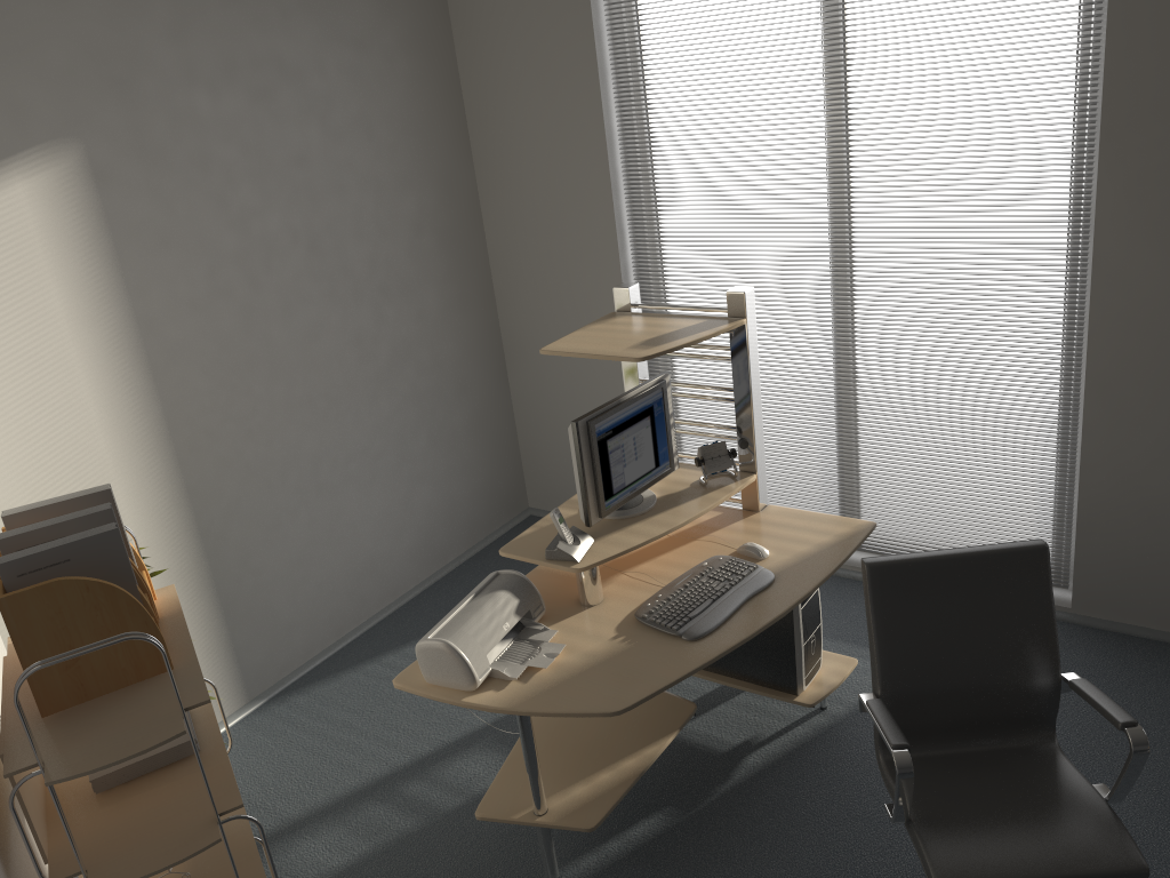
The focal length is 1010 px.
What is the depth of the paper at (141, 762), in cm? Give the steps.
Endpoints: (92, 786), (191, 742)
True size ≈ 23.9 cm
Size in pixels = √((191 − 92)² + (786 − 742)²) = 108 px
Depth = focal length × true size / size in pixels = 1010 × 23.9 / 108 = 223.5 cm
